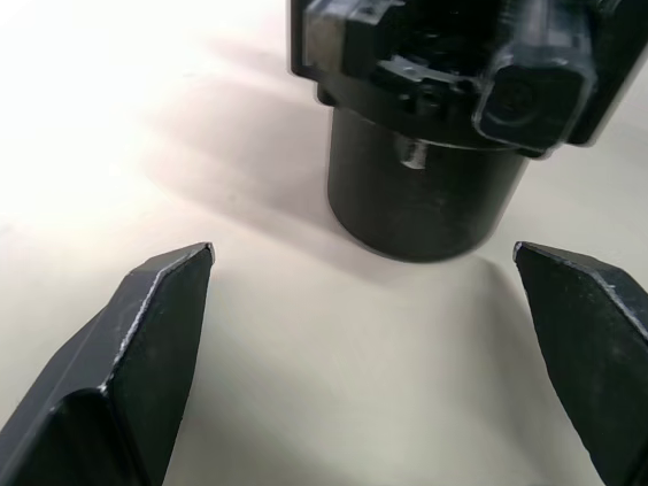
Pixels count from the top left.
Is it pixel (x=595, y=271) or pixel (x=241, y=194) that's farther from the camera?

Pixel (x=241, y=194).

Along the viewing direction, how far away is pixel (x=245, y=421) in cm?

Approximately 8.8 cm.

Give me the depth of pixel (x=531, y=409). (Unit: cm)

Approximately 9.2 cm.

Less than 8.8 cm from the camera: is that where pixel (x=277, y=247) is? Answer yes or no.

No.

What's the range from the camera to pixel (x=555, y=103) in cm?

Approximately 6.0 cm.

